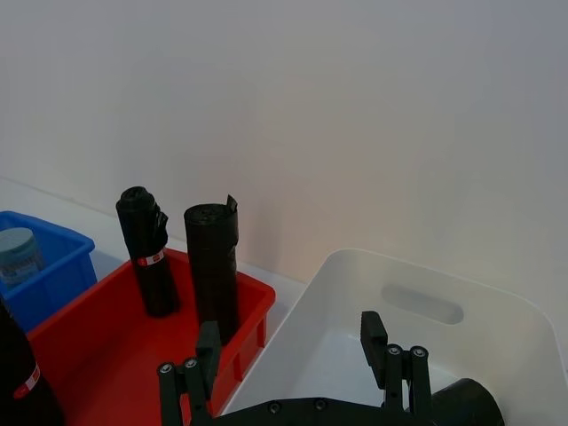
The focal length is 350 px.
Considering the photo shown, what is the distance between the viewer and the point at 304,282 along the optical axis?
48.6 centimetres

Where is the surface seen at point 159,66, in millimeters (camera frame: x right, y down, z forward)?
(-151, -181, 425)

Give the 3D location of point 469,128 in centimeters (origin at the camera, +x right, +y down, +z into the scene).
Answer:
(16.5, -7.5, 30.7)

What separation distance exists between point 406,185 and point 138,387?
33.9 centimetres

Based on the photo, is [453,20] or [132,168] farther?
[132,168]

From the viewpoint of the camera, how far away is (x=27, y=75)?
54.6 cm

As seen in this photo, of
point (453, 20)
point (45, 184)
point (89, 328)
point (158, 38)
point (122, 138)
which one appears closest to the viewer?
point (453, 20)

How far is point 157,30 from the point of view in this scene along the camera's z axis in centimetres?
40.3

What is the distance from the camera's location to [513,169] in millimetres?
306

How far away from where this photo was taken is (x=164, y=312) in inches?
16.48

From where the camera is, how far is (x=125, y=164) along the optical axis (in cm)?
53.9

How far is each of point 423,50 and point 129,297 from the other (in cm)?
39.8

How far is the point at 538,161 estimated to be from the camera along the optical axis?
29.5 cm

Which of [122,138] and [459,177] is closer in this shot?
[459,177]

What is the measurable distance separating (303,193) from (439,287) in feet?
0.584

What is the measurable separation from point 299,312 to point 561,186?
25.0 cm

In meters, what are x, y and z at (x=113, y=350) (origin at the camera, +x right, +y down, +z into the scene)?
(-0.187, 0.151, 0.383)

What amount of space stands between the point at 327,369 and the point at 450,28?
338mm

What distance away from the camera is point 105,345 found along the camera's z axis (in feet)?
1.259

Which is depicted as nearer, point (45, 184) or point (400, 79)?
point (400, 79)

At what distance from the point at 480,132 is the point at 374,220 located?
0.138 meters

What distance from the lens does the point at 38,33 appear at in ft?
1.611

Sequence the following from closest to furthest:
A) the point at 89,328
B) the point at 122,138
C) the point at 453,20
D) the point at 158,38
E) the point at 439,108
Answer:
the point at 453,20, the point at 439,108, the point at 89,328, the point at 158,38, the point at 122,138
